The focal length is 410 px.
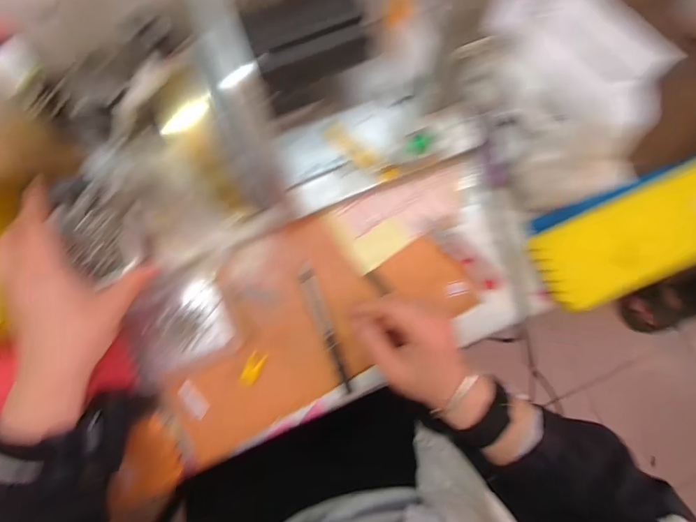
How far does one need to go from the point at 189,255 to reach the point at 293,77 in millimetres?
201

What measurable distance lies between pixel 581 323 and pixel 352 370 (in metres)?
0.881

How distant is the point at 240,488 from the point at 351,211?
55.2cm

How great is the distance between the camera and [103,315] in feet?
1.097

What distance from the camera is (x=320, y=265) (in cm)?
41.8

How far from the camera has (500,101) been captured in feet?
1.427

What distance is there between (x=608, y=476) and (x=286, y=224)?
355 mm

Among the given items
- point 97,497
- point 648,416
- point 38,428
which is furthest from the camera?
point 648,416

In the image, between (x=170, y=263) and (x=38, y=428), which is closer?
(x=38, y=428)

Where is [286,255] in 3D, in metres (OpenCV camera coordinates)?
(-0.062, -0.005, 0.412)

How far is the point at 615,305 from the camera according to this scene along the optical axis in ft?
3.521

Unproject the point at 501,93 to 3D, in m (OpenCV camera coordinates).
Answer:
(0.164, -0.179, 0.436)

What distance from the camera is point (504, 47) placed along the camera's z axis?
44.4cm

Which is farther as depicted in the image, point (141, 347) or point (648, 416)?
point (648, 416)

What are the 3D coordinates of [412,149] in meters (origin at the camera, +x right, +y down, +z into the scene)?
(0.062, -0.108, 0.394)

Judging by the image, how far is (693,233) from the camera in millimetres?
395

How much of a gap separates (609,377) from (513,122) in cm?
91.4

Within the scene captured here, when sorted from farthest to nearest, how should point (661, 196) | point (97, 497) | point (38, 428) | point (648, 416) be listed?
point (648, 416)
point (661, 196)
point (97, 497)
point (38, 428)

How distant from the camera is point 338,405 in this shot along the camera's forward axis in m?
0.404

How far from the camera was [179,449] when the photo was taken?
394mm

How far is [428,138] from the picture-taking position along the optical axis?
0.397 meters

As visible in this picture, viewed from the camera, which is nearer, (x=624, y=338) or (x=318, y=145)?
(x=318, y=145)

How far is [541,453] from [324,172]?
0.325 m
